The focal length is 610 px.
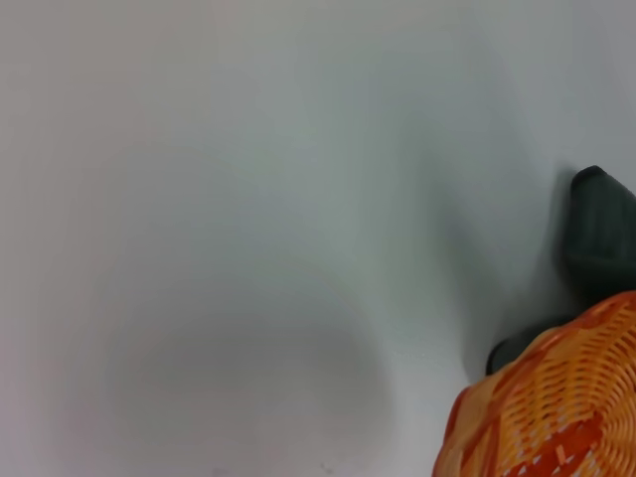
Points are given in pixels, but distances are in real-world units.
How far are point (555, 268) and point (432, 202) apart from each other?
3.36 inches

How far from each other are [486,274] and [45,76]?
262mm

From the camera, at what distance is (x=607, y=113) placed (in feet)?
1.252

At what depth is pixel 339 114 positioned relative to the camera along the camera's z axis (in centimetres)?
34.4

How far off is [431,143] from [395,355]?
124 mm

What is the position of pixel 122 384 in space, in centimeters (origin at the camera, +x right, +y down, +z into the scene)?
(-9.8, 7.0, 30.9)

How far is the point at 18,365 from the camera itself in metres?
0.299

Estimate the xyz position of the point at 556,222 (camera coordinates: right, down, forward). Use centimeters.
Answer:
(14.4, -1.4, 36.8)

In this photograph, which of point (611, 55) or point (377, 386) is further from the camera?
point (611, 55)

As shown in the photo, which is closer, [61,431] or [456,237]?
[61,431]

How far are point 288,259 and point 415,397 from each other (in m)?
0.105

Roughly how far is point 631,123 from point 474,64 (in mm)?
110

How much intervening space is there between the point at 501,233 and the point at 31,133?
26.2 cm

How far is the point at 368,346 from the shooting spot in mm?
337

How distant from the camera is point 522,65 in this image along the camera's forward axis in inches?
14.63

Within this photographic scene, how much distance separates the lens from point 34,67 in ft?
1.024

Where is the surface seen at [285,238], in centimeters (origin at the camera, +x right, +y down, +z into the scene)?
(-1.7, -0.4, 33.2)

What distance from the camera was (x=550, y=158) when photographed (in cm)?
37.0

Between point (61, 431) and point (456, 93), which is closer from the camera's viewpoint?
point (61, 431)

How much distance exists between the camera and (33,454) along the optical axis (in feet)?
0.975

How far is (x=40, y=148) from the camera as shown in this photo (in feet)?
1.016
